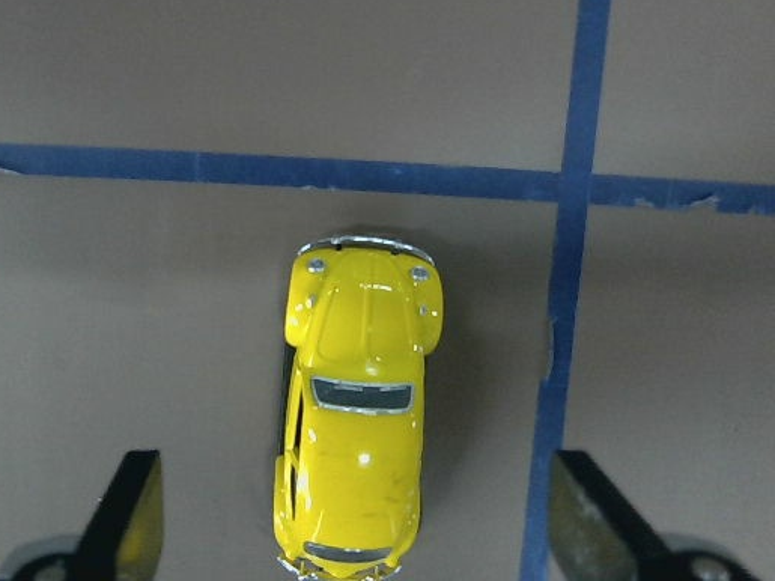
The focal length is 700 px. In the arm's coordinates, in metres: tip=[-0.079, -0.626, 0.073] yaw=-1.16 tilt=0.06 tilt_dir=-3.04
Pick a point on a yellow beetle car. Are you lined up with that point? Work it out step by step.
Yellow beetle car: at (364, 301)
Spot straight below the gripper: (343, 401)
Offset right in the image ≈ 0.006 m
Offset up in the image ≈ 0.027 m
Image right, in the arm's axes = (cos(yaw), sin(yaw)) = (cos(-1.16), sin(-1.16)) = (0.399, -0.917)
Image up, in the arm's axes = (-sin(yaw), cos(yaw)) = (0.917, 0.399)
Move = offset right × image right + offset up × image up = 0.006 × (0.399, -0.917) + 0.027 × (0.917, 0.399) = (0.027, 0.005) m
New position = tip + move = (-0.079, -0.626) + (0.027, 0.005) = (-0.052, -0.621) m
Length of the move = √(0.027² + 0.005²) = 0.027 m
Lined up (within 0.02 m)? 0.027 ≥ 0.02, so no
